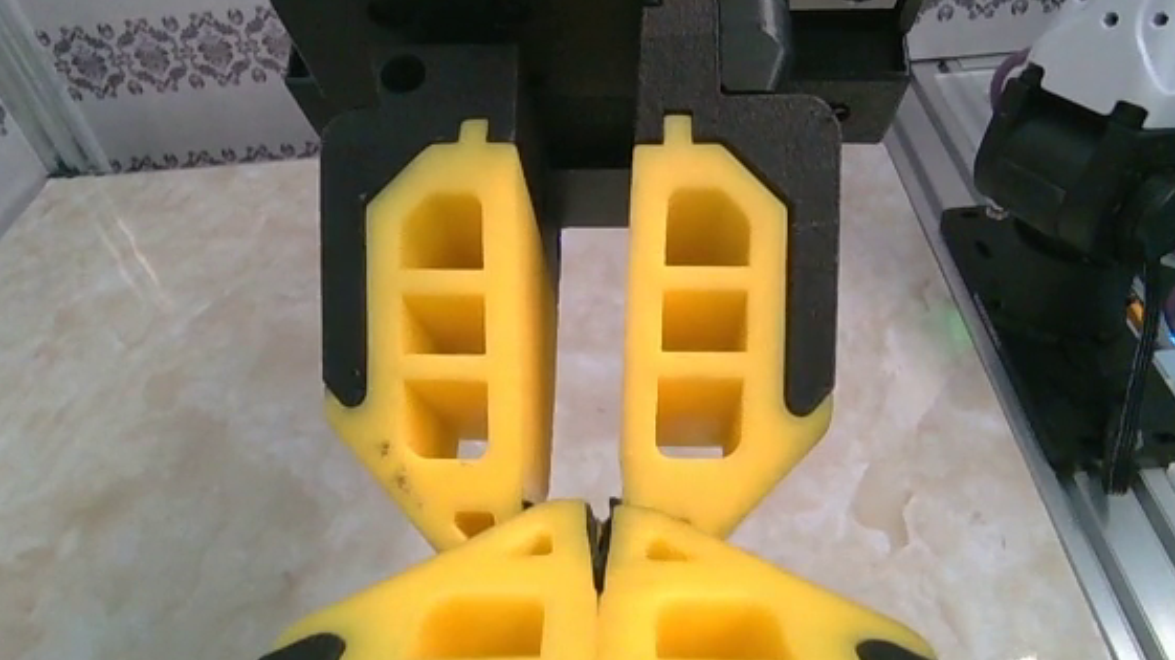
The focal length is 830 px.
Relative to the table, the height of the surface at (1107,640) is 0.0 cm.
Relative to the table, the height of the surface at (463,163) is 29.6 cm.
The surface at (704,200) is 29.0 cm above the table.
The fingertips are 26.8 cm off the table.
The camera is 35.3 cm above the table.
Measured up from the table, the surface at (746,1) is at 30.8 cm.
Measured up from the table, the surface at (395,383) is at 27.8 cm.
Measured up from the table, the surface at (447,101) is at 30.1 cm.
